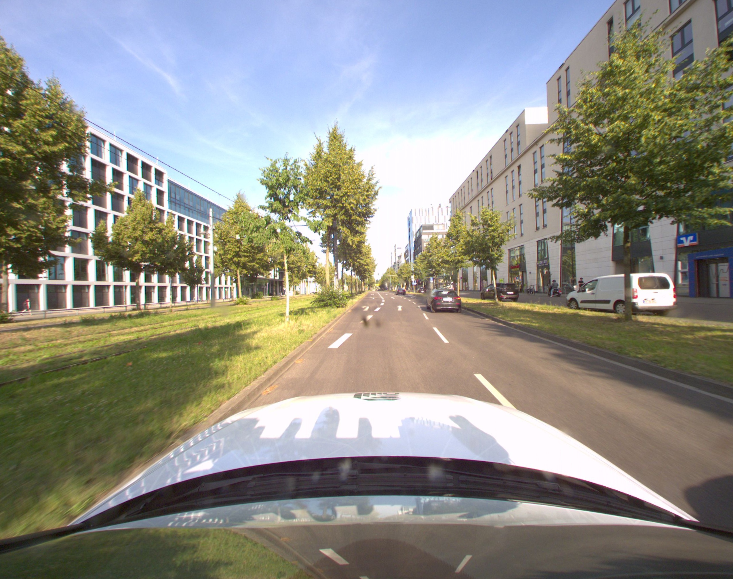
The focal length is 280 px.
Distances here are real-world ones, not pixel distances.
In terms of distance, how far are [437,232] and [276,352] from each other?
35.8 metres

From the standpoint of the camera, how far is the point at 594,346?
627cm

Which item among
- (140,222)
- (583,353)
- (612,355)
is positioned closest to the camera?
(612,355)

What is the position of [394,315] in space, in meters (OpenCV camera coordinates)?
(1.62, 1.44, 15.54)

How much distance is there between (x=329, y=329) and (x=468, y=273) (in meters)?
58.6

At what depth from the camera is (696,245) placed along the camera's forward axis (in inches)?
724

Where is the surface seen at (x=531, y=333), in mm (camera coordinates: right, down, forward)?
(5415, 1436, 8999)

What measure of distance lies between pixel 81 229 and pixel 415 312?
45.2 metres

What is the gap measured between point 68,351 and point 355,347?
777 cm

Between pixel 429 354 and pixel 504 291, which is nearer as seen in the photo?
pixel 429 354

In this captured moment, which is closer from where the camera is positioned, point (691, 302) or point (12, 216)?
point (12, 216)

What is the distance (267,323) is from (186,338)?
283 centimetres

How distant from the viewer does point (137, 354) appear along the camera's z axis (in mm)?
6847

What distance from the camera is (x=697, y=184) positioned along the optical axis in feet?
22.3

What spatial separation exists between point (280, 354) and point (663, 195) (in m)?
11.4

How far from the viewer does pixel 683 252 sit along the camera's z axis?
19.4 metres

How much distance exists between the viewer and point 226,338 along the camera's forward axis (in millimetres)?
8250

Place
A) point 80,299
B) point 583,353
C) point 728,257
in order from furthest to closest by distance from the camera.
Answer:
point 80,299 > point 728,257 > point 583,353

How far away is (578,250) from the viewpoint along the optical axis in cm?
2893

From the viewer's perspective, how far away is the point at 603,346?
6164 mm

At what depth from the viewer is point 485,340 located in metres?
8.12

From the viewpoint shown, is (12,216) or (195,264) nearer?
(12,216)

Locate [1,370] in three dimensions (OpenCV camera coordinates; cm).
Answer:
(-745, 164, 590)
